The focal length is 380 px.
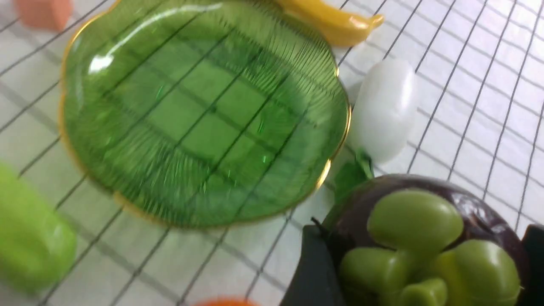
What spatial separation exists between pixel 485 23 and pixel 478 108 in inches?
6.69

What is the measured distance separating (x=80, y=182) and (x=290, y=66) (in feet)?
0.796

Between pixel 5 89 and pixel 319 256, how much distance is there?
0.391 m

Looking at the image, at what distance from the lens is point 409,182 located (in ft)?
0.369

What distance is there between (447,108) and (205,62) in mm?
290

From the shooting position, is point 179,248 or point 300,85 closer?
point 179,248

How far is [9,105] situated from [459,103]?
1.585ft

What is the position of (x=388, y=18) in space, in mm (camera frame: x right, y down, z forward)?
(153, -187, 519)

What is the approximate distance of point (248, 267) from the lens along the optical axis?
325mm

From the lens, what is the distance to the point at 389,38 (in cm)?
50.4

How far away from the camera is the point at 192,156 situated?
367 millimetres

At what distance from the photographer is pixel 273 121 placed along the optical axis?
1.298 feet

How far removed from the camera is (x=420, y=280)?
0.093 m

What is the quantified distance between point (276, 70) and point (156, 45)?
12.9 centimetres

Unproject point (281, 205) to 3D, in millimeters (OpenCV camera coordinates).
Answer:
(6, 41, 328)

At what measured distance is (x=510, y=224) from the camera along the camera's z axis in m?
0.396

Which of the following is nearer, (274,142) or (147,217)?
(147,217)

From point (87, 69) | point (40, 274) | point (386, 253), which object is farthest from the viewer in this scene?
point (87, 69)

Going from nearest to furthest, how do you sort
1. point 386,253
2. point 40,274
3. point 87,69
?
1. point 386,253
2. point 40,274
3. point 87,69

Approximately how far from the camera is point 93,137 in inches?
12.96

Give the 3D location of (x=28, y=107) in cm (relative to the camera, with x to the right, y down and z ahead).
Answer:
(-23.0, -4.7, 36.0)

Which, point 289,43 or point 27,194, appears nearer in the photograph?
point 27,194

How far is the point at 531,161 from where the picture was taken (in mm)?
445
